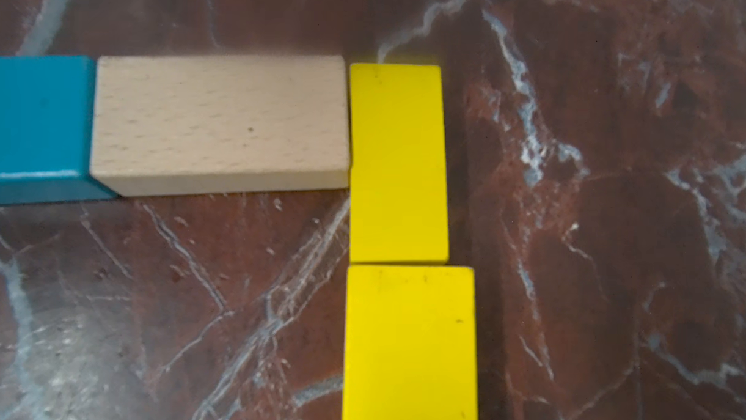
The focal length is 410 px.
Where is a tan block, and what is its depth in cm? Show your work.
Position in the image: (203, 124)
Edge pixels: (93, 126), (348, 124)
Span in pixels = √((348 − 93)² + (126 − 124)²) = 255 px
Actual span ≈ 5.9 cm
Depth = focal length × actual span ÷ span in pixels = 410 × 5.9 ÷ 255 = 9.5 cm
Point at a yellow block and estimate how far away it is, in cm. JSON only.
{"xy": [411, 396], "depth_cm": 9.2}
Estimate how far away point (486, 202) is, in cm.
11.9
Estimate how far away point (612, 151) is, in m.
0.13
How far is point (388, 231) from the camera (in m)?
0.10
